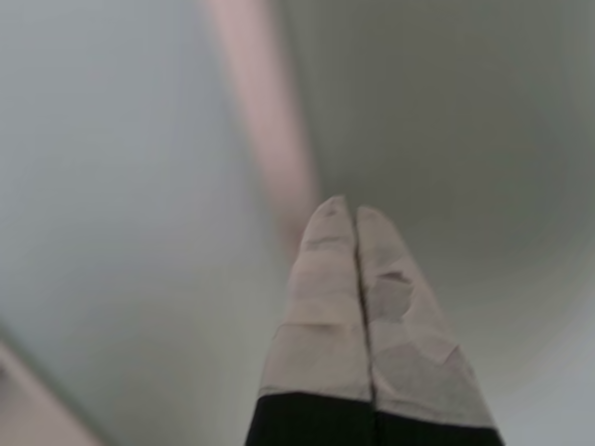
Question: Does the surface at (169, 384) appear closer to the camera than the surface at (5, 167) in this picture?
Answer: no

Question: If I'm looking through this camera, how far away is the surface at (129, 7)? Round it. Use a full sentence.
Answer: In this image, the depth of the surface at (129, 7) is roughly 15 cm.

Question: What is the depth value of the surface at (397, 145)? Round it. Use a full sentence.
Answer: Measured from the camera, the surface at (397, 145) is 17 cm away.

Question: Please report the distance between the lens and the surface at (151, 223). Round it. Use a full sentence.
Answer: From where the picture was taken, the surface at (151, 223) is about 20 cm away.

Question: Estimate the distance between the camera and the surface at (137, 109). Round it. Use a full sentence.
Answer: The photo places the surface at (137, 109) at a depth of 17 cm.

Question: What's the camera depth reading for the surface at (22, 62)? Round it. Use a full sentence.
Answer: Looking through the camera, the surface at (22, 62) is about 16 cm away.

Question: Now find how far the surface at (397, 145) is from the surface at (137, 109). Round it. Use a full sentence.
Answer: The segment joining the surface at (137, 109) and the surface at (397, 145) has a length of 8 cm.

